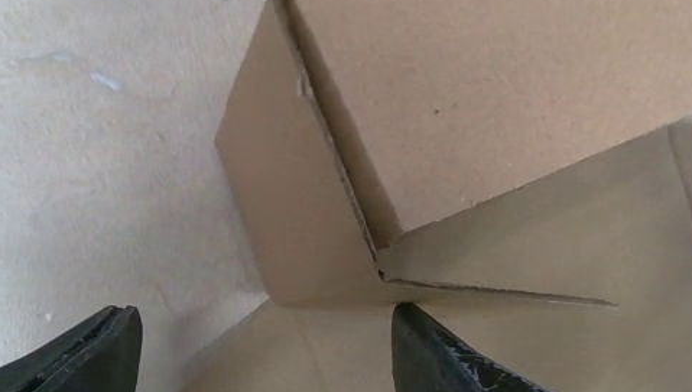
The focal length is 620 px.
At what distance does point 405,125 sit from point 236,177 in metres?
0.09

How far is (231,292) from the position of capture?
0.19 metres

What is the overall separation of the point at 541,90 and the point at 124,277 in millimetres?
127

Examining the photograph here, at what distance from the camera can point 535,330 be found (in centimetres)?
23.3

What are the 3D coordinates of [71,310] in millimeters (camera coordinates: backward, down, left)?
(-174, 33, 80)

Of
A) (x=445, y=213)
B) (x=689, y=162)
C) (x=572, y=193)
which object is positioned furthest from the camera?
(x=689, y=162)

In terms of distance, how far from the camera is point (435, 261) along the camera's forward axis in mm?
220

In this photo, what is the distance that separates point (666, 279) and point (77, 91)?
0.760ft

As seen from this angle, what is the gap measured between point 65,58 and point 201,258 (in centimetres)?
7.2

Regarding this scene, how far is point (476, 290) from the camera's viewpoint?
21.6cm

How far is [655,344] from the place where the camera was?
0.25m

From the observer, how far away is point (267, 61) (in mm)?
122

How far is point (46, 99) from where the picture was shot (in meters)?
0.18

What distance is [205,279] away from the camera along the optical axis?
189mm

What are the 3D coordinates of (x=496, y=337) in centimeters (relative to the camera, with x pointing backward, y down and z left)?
(-22.7, 5.1, -5.4)

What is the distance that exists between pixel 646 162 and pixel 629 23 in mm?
147

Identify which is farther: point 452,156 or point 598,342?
point 598,342

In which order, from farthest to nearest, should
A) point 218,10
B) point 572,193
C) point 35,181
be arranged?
point 572,193
point 218,10
point 35,181

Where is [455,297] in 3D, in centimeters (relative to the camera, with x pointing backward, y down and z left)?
(-20.8, 3.4, -3.6)

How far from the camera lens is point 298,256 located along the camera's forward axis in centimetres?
15.2

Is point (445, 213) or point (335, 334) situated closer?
point (445, 213)

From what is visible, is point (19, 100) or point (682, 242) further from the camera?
point (682, 242)

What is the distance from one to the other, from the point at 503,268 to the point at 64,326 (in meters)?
0.15
